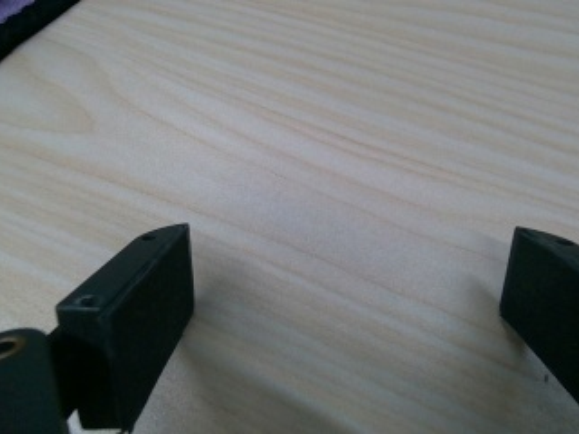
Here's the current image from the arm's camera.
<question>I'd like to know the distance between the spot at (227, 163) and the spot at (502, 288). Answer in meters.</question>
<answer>About 0.087 meters</answer>
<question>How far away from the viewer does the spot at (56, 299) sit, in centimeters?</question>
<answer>About 10.5 centimeters</answer>
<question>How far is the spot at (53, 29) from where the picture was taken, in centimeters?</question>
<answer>About 16.1 centimeters</answer>
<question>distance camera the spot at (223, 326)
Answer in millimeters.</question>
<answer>About 100 millimeters</answer>
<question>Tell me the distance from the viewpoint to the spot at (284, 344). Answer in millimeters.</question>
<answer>About 97 millimeters</answer>
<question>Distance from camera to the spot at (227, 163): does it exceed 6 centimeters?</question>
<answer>Yep</answer>
